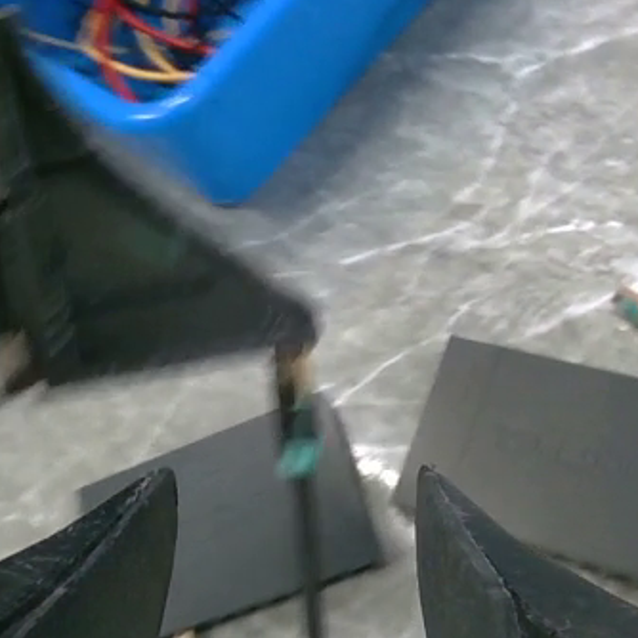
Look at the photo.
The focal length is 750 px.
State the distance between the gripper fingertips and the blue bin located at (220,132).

13.7 in

